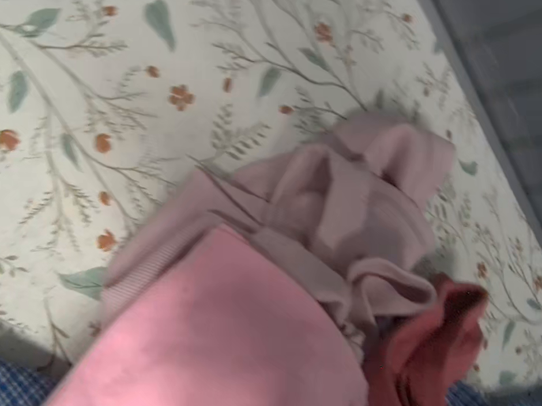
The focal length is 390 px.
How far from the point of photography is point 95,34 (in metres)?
0.219

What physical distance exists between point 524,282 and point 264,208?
0.327 m

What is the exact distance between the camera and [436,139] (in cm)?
33.7

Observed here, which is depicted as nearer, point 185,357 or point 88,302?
point 185,357

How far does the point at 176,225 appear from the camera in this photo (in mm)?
223

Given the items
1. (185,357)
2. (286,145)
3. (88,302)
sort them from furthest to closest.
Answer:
(286,145)
(88,302)
(185,357)

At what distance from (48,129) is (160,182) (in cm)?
7.4

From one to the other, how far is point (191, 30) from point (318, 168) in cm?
12.2

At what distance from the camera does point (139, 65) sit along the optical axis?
23.5cm

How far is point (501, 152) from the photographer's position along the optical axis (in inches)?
18.74

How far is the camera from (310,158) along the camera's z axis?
0.276m

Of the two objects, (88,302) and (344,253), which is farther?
(344,253)

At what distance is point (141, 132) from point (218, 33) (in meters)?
0.087

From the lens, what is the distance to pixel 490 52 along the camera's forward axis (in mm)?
434

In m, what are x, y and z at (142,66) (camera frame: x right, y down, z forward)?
(-0.082, -0.081, 0.236)

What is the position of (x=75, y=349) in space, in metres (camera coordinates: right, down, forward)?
(-0.114, 0.082, 0.207)

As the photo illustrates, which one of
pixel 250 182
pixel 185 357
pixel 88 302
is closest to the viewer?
pixel 185 357

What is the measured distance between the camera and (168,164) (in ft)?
0.804

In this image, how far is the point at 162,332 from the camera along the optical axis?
19.0cm

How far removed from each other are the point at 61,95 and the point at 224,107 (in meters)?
0.108

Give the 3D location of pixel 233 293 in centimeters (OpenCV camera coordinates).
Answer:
(-2.2, 4.6, 20.8)

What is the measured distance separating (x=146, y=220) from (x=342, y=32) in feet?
0.699
